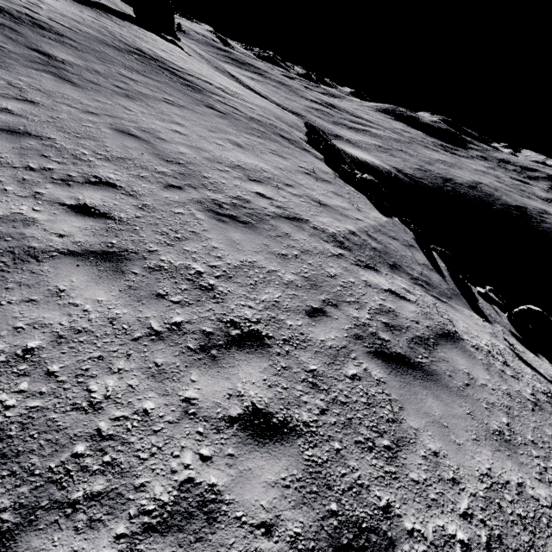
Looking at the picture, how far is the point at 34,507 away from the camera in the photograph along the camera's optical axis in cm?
181

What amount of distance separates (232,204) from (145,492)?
17.4 ft

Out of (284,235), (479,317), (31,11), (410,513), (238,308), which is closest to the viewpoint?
(410,513)

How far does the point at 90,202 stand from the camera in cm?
454

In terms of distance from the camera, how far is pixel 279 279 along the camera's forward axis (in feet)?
15.3

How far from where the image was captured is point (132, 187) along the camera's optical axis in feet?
17.6

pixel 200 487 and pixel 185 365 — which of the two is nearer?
pixel 200 487

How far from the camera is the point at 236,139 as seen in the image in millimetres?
10906

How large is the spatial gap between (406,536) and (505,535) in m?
1.18

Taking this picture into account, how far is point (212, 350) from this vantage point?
316cm

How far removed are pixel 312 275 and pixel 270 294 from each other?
1160mm

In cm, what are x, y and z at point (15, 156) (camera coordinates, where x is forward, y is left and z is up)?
(482, 456, 209)

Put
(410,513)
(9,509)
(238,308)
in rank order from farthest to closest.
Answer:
(238,308) > (410,513) > (9,509)

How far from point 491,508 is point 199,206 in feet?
19.9

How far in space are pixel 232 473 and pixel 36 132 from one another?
24.1ft

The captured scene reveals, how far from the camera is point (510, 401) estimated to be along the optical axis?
4.26 metres

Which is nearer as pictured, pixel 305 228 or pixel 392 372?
pixel 392 372

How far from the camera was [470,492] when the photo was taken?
9.53 feet

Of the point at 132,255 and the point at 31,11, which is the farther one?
the point at 31,11

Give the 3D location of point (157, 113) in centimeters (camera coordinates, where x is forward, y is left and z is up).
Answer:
(973, 418, 573)

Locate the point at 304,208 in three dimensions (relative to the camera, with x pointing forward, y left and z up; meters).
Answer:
(7.76, -0.81, 1.90)

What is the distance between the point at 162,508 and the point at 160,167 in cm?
645

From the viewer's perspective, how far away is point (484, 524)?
2.69m
